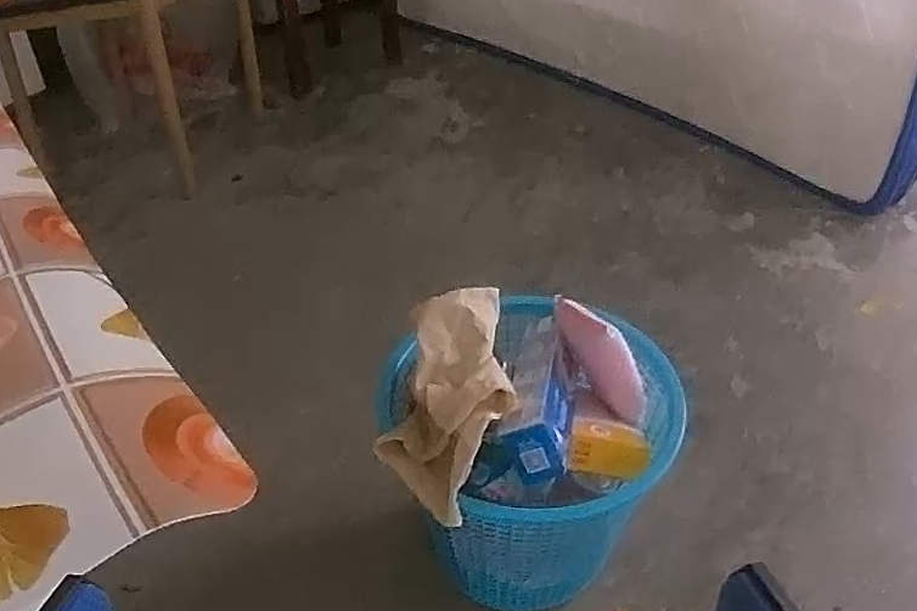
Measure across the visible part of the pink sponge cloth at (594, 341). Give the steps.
Physical size ≈ 11.7 cm
Edges: (568, 298), (643, 420)
Apparent size = √((643 − 568)² + (420 − 298)²) = 143 px
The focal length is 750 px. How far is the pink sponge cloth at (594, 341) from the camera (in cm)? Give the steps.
Depth = focal length × physical size ÷ apparent size = 750 × 11.7 ÷ 143 = 61.4 cm
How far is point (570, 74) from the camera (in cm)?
150.1
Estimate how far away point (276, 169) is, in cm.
135.7
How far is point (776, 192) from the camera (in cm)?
120.9
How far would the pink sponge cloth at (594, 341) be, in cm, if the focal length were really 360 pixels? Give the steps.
Depth = focal length × physical size ÷ apparent size = 360 × 11.7 ÷ 143 = 29.5 cm
